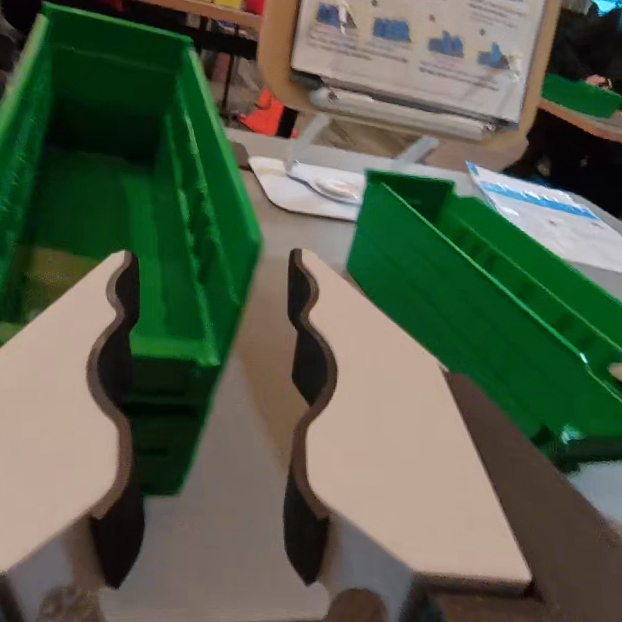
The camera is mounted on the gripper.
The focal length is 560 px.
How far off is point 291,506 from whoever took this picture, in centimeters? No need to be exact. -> around 8 cm
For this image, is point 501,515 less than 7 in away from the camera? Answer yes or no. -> yes
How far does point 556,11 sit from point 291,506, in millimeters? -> around 762 mm
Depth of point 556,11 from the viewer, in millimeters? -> around 687 mm
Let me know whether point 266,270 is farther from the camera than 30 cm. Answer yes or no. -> yes
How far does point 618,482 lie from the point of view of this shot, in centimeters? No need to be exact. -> around 44 cm
